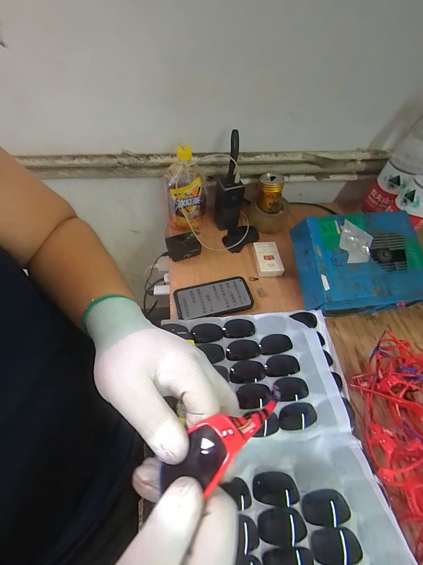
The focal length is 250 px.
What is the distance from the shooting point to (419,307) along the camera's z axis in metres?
0.568

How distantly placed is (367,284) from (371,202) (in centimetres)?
31.1

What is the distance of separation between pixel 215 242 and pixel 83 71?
41.4 centimetres

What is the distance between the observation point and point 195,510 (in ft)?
0.452

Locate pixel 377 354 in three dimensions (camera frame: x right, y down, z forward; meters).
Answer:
(0.309, 0.134, 0.458)

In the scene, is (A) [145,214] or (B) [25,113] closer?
(B) [25,113]

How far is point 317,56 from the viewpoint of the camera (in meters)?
0.385

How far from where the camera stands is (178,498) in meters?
0.139

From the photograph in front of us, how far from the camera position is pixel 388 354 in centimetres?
45.6

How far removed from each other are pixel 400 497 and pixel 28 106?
92.1cm

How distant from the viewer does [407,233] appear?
51.0cm

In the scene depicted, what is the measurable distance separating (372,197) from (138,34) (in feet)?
2.049

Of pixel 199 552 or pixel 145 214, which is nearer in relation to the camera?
pixel 199 552

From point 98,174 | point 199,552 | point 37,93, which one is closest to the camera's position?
point 199,552

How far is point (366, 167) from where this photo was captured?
66.0cm

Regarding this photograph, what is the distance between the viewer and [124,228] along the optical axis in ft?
2.475

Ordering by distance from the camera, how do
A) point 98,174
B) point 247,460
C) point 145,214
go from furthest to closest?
1. point 145,214
2. point 98,174
3. point 247,460

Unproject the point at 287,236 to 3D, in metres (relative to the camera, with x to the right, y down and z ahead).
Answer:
(0.200, -0.122, 0.651)

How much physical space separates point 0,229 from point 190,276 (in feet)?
1.248

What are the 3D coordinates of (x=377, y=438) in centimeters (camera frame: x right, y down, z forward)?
(23.5, 22.1, 34.9)

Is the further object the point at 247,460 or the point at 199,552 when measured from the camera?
the point at 247,460

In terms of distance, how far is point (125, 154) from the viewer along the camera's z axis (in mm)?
551

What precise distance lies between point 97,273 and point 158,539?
219 millimetres
